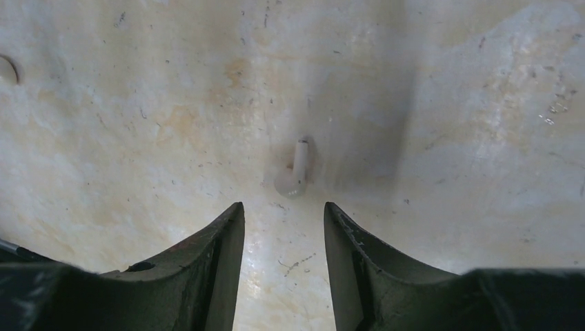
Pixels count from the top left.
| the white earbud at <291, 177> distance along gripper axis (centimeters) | 1.9 |
